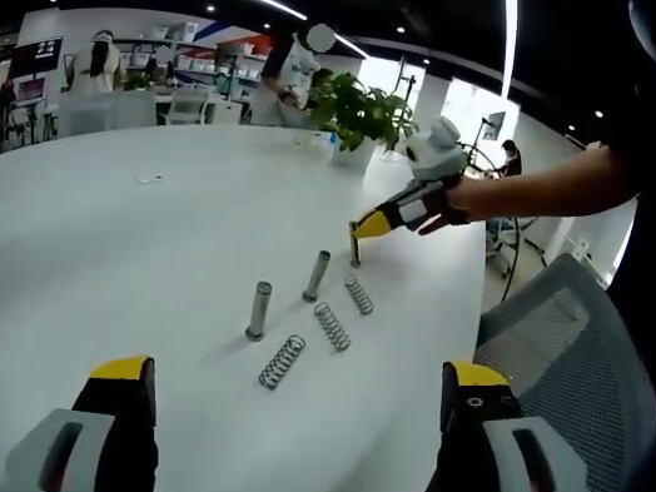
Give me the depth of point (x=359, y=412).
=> 0.179 m.
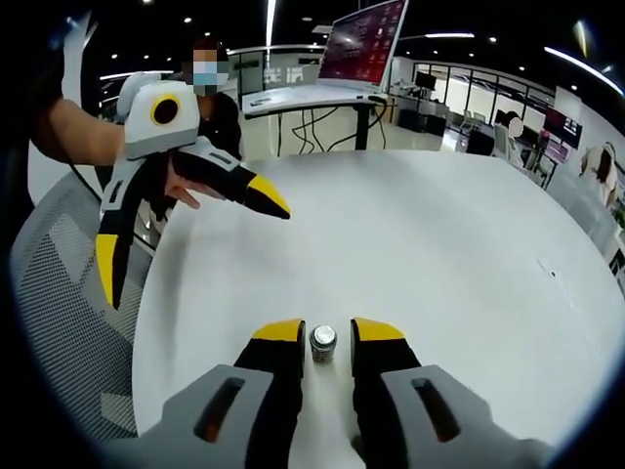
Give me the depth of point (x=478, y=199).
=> 0.335 m.
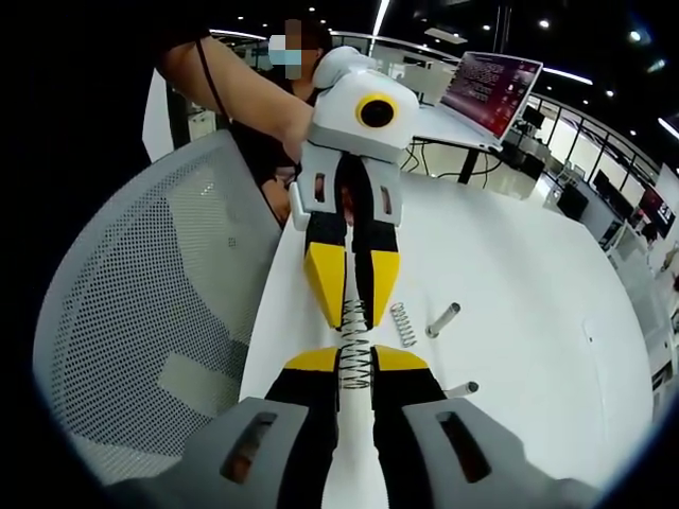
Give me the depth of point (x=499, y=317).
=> 0.256 m.
